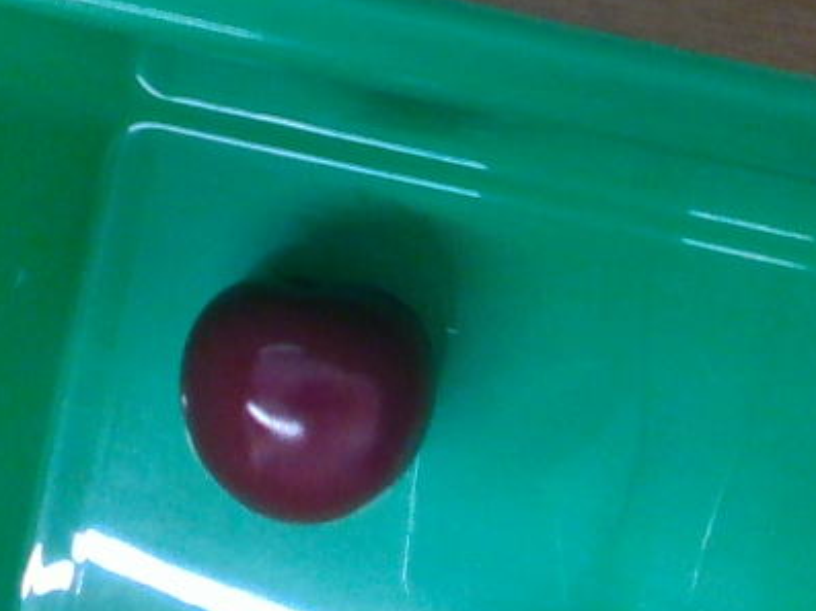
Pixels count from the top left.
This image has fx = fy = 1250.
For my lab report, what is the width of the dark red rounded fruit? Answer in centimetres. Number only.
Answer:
5.1
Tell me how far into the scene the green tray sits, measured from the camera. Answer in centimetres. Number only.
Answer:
28.8
